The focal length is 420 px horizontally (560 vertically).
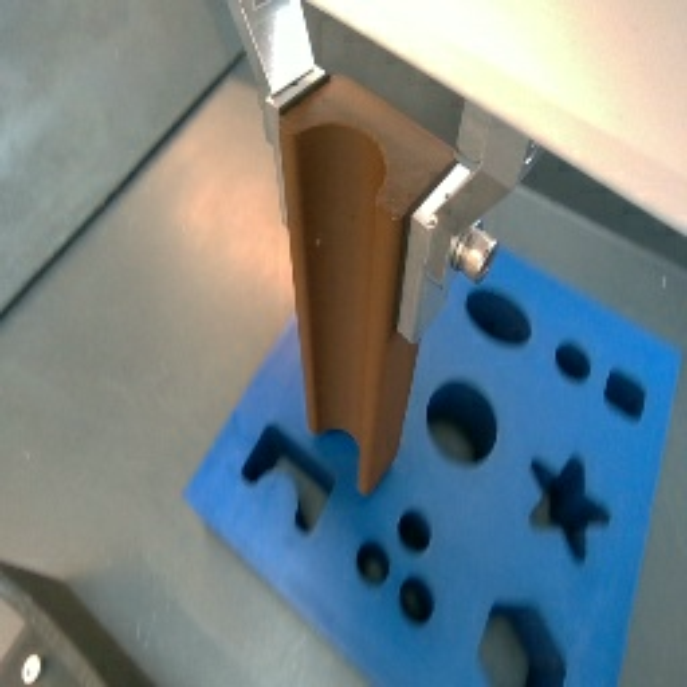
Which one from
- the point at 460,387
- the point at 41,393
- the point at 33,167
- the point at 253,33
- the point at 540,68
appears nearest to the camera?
the point at 540,68

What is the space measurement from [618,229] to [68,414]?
46.9 cm

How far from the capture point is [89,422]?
31.2 cm

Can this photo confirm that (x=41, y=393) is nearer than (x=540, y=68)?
No

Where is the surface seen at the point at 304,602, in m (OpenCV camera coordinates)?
(-0.016, 0.102, 0.217)

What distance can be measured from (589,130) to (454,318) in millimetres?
222

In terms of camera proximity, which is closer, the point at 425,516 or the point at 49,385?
the point at 425,516

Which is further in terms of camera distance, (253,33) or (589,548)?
(589,548)

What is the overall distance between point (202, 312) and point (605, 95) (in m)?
0.324

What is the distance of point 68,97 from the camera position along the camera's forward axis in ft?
1.235

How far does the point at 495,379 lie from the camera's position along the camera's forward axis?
0.867 feet

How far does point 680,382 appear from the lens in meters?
0.315

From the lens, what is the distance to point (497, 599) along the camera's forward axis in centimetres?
21.6

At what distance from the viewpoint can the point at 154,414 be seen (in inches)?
12.37

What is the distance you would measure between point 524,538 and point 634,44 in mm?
209

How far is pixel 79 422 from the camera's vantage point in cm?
31.2

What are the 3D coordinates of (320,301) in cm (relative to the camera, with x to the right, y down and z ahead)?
(-0.6, -1.2, 16.3)

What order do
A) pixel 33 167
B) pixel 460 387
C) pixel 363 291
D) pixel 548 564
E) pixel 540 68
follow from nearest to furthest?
pixel 540 68 < pixel 363 291 < pixel 548 564 < pixel 460 387 < pixel 33 167

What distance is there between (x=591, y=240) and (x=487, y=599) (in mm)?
273

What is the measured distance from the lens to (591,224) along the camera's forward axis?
1.230ft

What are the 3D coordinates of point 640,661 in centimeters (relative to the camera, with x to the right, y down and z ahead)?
(18.0, 14.2, 24.7)

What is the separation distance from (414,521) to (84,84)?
0.405 meters

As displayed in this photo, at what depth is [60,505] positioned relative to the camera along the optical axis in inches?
11.37
